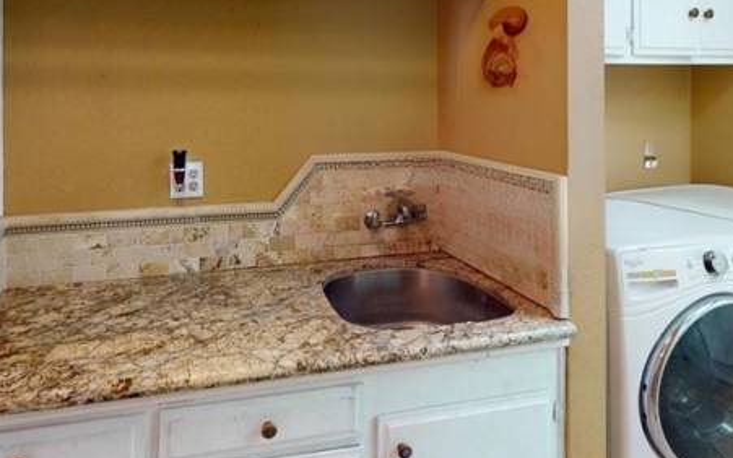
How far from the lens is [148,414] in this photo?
123 cm

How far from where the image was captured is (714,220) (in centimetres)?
214

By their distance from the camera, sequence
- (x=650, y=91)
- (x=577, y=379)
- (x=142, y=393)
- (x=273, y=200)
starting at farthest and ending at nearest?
1. (x=650, y=91)
2. (x=273, y=200)
3. (x=577, y=379)
4. (x=142, y=393)

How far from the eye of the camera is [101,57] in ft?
5.74

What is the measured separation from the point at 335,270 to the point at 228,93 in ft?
2.42

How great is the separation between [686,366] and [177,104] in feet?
5.88

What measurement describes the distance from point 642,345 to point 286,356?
1.05 m

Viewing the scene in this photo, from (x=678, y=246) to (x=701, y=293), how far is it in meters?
0.15

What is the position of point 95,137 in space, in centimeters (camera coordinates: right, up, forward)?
(-91, 31, 177)

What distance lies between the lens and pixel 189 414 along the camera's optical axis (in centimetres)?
126

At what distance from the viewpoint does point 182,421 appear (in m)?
1.26

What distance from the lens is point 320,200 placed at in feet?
6.89

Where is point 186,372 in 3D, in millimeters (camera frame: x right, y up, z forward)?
(-404, -317, 1218)

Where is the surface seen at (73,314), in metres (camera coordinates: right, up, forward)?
(-0.83, -0.24, 1.51)

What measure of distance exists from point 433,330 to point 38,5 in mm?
1558

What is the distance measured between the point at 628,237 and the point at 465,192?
523 mm

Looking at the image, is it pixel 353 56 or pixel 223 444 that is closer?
pixel 223 444

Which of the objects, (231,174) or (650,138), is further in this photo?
(650,138)

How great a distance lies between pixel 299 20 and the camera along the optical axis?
79.2 inches

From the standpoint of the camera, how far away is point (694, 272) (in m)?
1.80

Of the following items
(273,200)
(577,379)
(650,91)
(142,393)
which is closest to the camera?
(142,393)

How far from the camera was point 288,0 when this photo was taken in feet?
6.52
